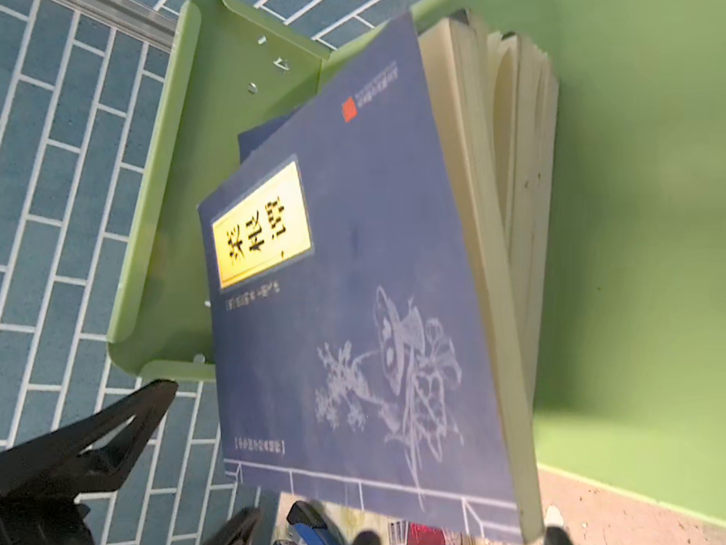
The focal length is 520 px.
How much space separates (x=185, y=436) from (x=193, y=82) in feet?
2.053

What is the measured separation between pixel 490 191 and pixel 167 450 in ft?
2.533

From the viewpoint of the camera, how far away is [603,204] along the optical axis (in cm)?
15.9

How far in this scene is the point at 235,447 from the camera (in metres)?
0.257

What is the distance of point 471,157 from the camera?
140 millimetres

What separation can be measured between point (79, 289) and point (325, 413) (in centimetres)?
64.9

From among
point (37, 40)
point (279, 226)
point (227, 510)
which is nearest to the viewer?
point (279, 226)

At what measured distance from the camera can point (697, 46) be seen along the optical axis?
0.465ft

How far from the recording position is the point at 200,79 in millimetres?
305

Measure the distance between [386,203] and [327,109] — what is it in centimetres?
4.4

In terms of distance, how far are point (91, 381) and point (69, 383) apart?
0.078 ft

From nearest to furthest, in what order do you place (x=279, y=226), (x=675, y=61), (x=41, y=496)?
(x=675, y=61)
(x=279, y=226)
(x=41, y=496)

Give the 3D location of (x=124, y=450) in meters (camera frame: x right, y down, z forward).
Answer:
(-0.116, 0.083, 0.289)

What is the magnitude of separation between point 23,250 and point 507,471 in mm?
736

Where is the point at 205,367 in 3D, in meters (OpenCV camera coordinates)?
(-0.081, 0.048, 0.299)

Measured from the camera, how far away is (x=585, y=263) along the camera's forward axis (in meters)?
0.162

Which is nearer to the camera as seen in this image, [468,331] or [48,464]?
[468,331]

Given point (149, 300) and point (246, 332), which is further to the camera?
point (149, 300)

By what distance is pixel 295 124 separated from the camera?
200mm

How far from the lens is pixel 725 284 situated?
12.5cm

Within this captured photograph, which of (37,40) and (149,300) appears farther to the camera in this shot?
(37,40)

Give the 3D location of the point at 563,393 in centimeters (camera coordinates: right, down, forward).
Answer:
(6.5, 3.7, 16.0)

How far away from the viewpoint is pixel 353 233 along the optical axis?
0.574 feet
